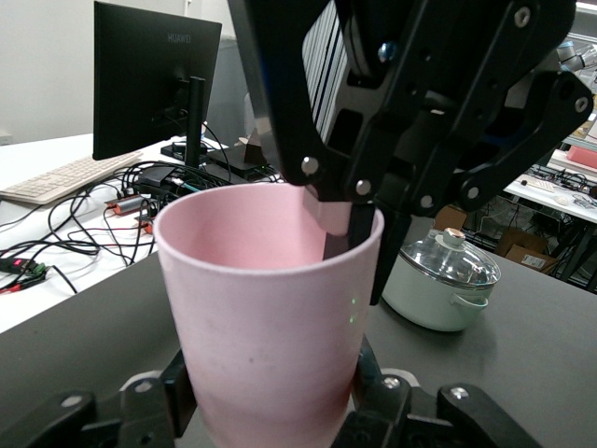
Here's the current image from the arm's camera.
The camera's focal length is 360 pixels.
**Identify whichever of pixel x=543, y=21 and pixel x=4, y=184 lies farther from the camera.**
pixel x=4, y=184

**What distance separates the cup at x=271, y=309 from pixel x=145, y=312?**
63.8 centimeters

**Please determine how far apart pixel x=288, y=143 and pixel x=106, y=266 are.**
74.4 centimeters

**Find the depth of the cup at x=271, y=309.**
8.0 centimeters

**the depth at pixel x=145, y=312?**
64.2 centimeters

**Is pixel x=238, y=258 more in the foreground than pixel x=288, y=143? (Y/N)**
N

